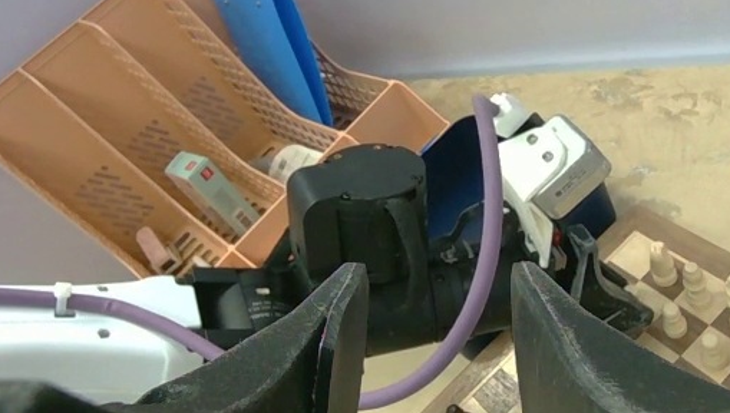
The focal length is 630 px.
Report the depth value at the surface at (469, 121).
From the viewpoint of this photo, the surface at (469, 121) is 24.3in away.
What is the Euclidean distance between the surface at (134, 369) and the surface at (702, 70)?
distance from the surface at (134, 369) to the surface at (702, 70) is roughly 21.6in
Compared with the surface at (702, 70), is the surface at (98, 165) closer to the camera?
Nope.
